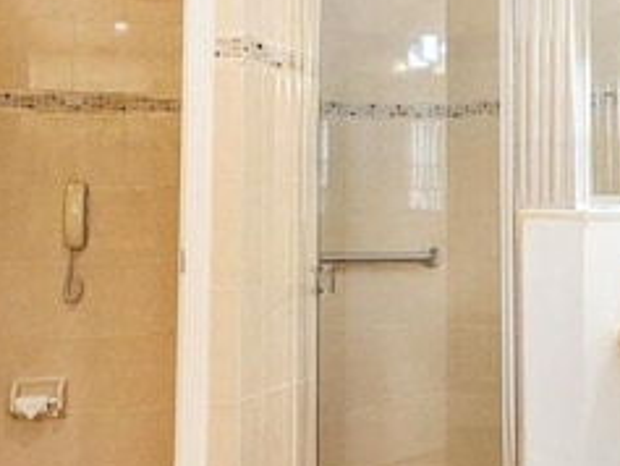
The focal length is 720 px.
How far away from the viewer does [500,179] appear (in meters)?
1.66

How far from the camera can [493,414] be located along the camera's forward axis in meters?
1.74

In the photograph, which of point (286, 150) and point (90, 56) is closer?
point (286, 150)

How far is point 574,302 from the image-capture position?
1339 millimetres

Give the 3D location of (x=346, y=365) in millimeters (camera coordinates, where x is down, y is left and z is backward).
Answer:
(373, -113, -2069)

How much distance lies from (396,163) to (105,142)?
108cm

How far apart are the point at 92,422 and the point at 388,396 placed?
43.2 inches

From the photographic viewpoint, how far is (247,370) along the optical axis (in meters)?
1.71

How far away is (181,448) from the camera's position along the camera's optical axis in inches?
66.4

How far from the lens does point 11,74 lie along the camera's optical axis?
2584 mm

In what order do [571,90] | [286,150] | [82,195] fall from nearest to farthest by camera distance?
[571,90]
[286,150]
[82,195]

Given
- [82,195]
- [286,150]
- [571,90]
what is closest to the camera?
[571,90]

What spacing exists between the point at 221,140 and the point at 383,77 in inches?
28.6

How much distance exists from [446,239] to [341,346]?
1.43ft

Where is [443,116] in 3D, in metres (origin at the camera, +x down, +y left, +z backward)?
(-0.35, -0.40, -2.10)

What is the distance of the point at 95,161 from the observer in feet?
8.60

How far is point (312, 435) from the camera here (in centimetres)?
190

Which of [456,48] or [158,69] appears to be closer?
[456,48]

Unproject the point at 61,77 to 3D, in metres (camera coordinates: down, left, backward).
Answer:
(-0.56, 0.87, -2.60)

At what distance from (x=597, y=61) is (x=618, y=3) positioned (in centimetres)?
23

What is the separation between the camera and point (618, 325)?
1.34 meters

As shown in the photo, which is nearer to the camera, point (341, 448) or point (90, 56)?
point (341, 448)

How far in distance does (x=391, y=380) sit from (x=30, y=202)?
1.40m
